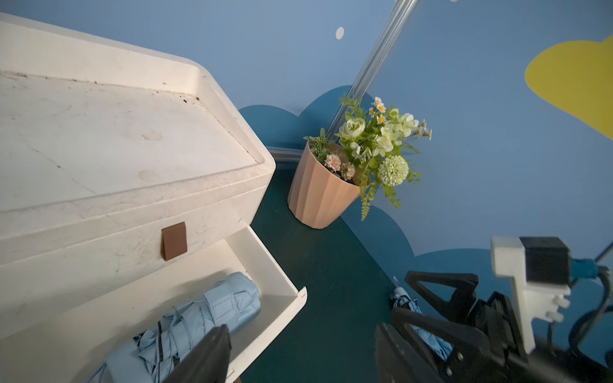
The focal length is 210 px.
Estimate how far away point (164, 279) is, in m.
0.286
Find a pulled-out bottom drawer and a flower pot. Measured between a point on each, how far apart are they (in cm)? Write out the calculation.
Pulled-out bottom drawer: at (60, 350), depth ≈ 20.7 cm
Flower pot: at (320, 197), depth ≈ 52.5 cm
Gap in the image plane ≈ 31.4 cm
Depth gap = 52.5 − 20.7 = 31.8 cm
Straight-line distance = √(gap in the image plane² + depth gap²) = √(31.4² + 31.8²) = 44.7 cm
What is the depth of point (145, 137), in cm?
21.2
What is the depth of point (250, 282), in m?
0.292
